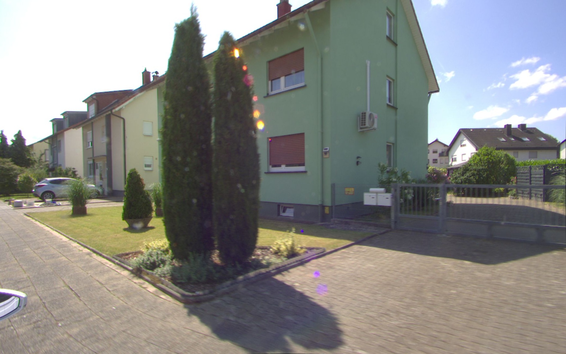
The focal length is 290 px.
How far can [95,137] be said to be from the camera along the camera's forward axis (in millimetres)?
25626

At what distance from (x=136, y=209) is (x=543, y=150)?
68089 millimetres

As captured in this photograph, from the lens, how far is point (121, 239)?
22.4 feet

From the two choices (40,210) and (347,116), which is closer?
(347,116)

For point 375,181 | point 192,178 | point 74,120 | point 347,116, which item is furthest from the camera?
point 74,120

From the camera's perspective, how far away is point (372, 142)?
11103 millimetres

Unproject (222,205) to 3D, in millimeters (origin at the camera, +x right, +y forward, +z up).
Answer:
(-858, 4098, -314)

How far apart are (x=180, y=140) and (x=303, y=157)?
19.7 ft

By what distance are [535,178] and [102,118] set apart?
30.3m

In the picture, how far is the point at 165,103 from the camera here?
171 inches

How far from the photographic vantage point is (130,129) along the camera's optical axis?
72.8 feet

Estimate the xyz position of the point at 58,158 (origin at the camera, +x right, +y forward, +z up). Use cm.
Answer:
(-2718, 3491, 279)

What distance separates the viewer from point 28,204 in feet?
52.2

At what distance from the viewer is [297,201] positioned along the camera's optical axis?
9.88 meters

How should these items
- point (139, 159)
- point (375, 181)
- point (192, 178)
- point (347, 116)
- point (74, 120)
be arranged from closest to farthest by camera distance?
point (192, 178), point (347, 116), point (375, 181), point (139, 159), point (74, 120)

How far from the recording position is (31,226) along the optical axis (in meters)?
8.87

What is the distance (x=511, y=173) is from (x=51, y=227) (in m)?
25.5

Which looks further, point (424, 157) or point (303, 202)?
point (424, 157)

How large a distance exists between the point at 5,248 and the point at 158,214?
17.1 feet

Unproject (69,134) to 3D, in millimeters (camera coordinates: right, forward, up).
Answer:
(-24248, 32747, 5209)

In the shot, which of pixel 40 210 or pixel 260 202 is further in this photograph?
pixel 40 210

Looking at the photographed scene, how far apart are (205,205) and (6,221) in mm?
10261

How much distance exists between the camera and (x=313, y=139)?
9394 millimetres
